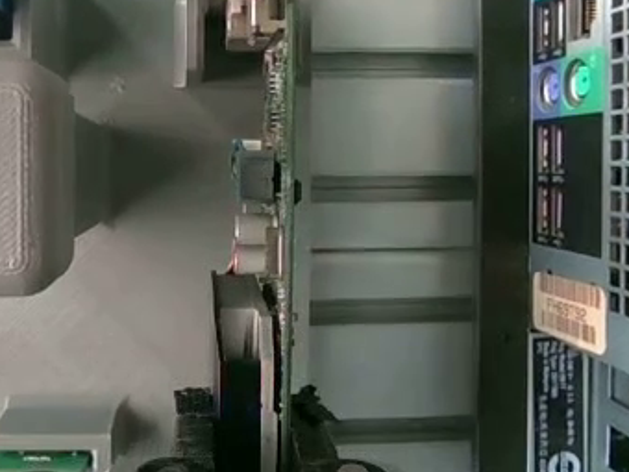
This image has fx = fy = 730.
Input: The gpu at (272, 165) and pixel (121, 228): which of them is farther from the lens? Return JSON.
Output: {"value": "pixel (121, 228)"}
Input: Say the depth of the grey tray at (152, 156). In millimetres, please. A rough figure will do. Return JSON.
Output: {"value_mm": 223}
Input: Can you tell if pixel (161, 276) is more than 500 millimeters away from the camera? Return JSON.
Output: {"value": false}
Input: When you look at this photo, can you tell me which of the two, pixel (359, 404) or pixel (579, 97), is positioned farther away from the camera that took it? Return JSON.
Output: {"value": "pixel (359, 404)"}
